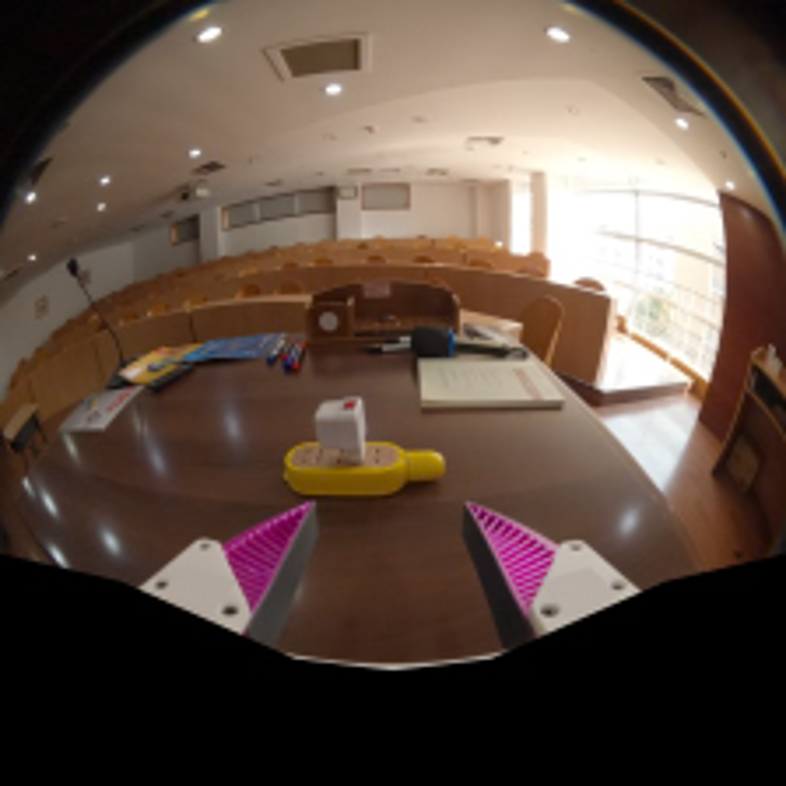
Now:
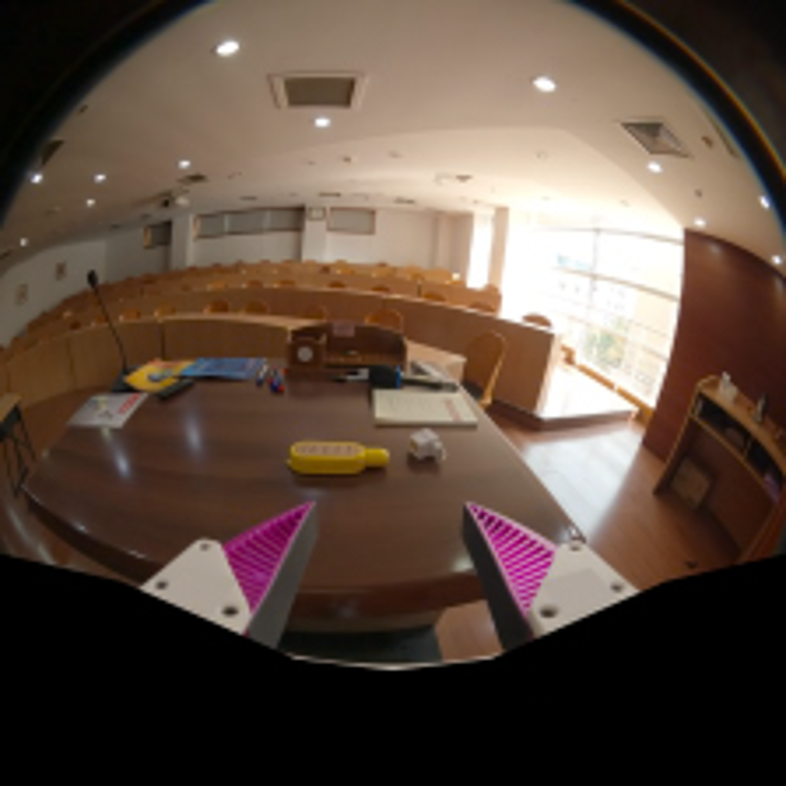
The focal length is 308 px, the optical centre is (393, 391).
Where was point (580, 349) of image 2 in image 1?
[632, 316]
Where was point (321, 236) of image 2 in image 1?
[355, 215]
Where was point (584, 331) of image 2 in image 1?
[633, 298]
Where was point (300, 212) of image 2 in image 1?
[330, 192]
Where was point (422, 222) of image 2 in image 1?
[459, 194]
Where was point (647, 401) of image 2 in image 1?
[702, 373]
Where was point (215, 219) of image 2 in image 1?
[244, 208]
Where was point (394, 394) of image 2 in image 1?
[447, 365]
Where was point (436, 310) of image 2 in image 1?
[484, 277]
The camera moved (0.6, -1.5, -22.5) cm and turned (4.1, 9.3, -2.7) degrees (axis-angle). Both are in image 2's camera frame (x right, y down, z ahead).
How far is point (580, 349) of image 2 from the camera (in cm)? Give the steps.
Same point in image 1: (632, 316)
Lens distortion: too large to triangulate
Depth by eye: about 456.8 cm
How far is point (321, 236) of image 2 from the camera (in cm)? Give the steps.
Same point in image 1: (355, 215)
Lens distortion: too large to triangulate
Depth by eye: about 651.3 cm
